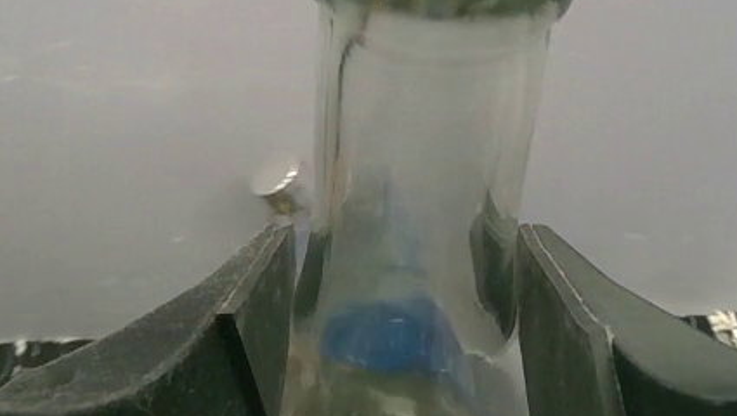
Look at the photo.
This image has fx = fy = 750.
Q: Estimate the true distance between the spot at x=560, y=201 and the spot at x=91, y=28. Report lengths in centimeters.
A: Roughly 36.5 centimeters
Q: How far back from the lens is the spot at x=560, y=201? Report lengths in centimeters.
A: Roughly 59.3 centimeters
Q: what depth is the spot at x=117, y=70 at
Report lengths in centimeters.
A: Roughly 45.4 centimeters
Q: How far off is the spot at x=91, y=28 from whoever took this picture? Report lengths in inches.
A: Roughly 16.9 inches
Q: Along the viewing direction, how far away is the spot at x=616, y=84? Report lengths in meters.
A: Roughly 0.490 meters
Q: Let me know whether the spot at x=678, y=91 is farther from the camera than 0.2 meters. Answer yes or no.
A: Yes
